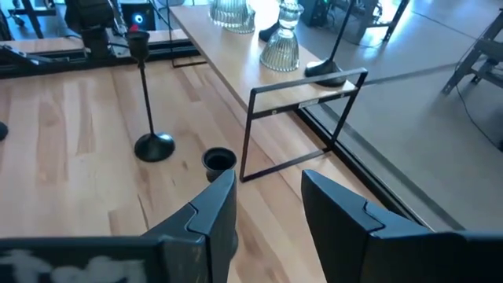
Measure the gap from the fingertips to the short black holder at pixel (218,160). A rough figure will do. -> Around 0.15 metres
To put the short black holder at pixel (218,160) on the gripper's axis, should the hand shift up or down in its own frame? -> Down
